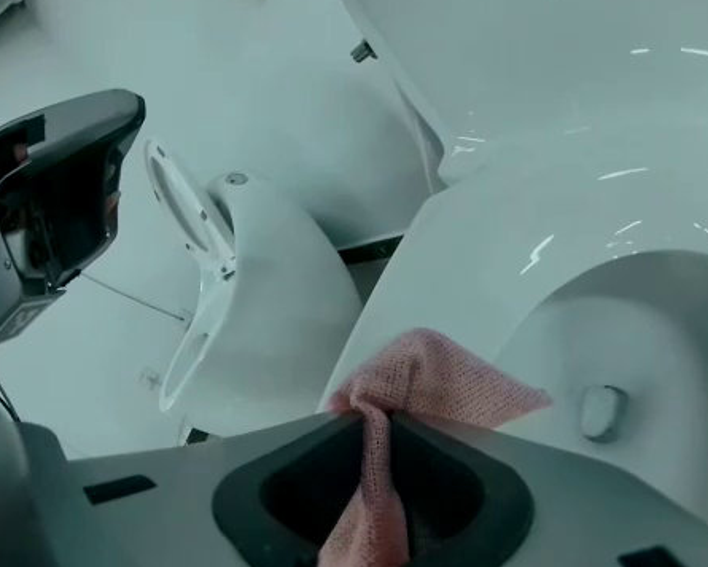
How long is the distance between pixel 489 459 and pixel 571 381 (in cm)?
24.9

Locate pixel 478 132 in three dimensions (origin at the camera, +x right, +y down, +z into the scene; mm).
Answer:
(114, -144, 189)

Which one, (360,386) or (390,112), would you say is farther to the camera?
(390,112)

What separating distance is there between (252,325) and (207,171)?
918mm

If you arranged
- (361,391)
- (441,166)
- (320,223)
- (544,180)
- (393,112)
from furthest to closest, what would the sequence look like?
1. (320,223)
2. (393,112)
3. (441,166)
4. (544,180)
5. (361,391)

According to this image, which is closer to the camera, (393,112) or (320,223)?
(393,112)

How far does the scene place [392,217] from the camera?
786 mm

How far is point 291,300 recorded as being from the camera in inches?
22.08

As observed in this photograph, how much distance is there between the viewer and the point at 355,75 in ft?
1.488

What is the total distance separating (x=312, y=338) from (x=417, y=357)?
51.8cm

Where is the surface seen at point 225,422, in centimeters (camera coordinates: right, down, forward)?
(-31.9, 33.3, 50.2)

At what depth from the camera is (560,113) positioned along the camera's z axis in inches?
5.42

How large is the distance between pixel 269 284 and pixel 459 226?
45.9 centimetres

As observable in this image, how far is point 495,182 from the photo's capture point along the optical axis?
0.150 metres

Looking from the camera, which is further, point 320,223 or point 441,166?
point 320,223

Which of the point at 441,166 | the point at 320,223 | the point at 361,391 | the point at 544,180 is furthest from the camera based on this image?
the point at 320,223

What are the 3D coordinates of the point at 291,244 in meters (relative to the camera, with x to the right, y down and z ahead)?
(-0.151, -0.095, 0.576)

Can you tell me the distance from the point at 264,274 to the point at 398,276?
43.6cm

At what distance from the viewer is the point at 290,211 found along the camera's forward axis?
60.1 cm

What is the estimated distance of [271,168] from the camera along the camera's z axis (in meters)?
0.825

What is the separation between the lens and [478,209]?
0.147 m

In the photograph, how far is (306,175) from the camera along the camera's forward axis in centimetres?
78.8

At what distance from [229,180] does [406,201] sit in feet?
1.602
